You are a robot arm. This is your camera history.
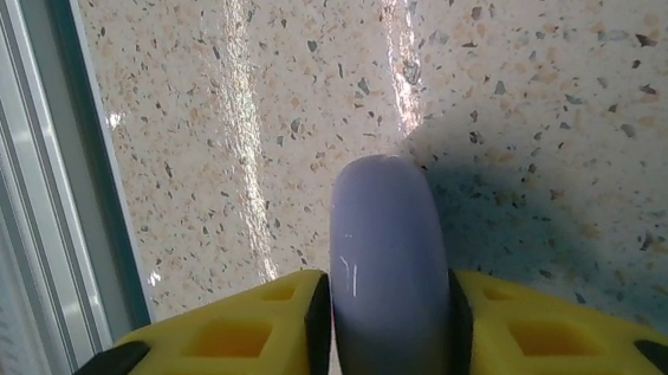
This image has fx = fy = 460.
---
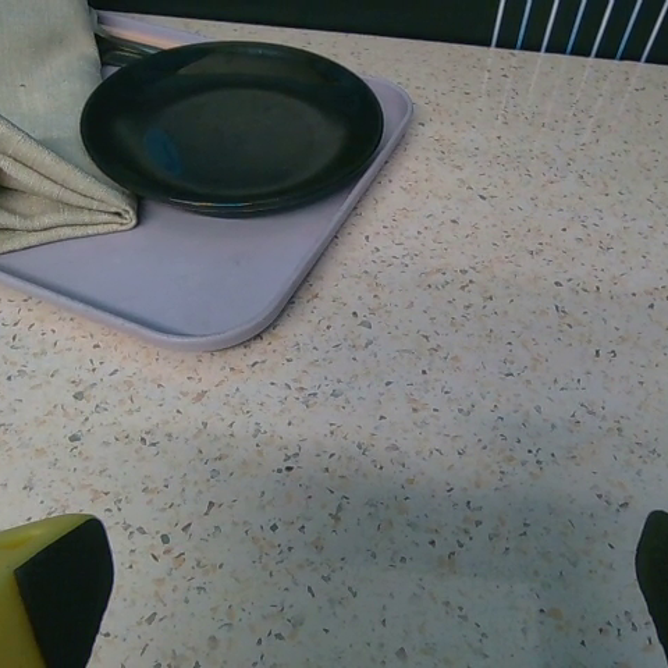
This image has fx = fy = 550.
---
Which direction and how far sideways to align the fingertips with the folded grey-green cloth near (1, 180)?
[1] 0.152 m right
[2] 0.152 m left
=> [2]
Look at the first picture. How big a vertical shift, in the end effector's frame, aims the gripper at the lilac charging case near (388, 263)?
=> 0.019 m up
